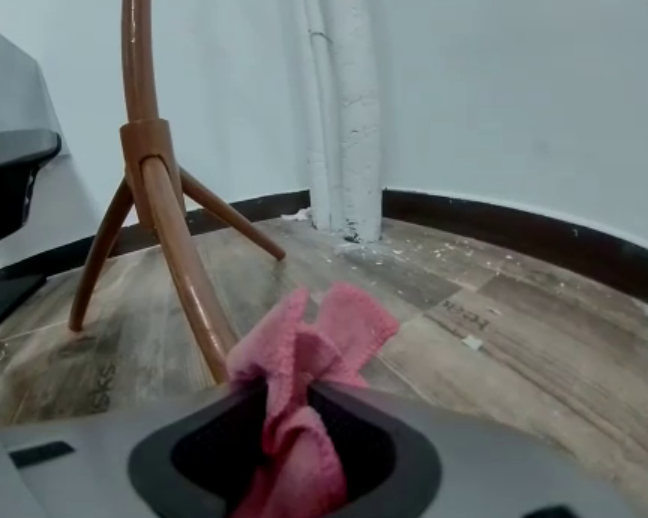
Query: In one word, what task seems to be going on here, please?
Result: Cleaning
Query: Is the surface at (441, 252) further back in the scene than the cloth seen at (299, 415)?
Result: yes
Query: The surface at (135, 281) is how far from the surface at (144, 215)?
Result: 13.6 inches
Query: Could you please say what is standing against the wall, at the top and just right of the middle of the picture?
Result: White vertical pipes
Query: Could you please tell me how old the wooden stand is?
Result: I can't tell the stand's age from a photo.
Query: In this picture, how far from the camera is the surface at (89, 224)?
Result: 20.4 inches
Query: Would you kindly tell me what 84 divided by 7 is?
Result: 84 divided by 7 is 12.
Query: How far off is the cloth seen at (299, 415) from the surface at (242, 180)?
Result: 33.1 inches
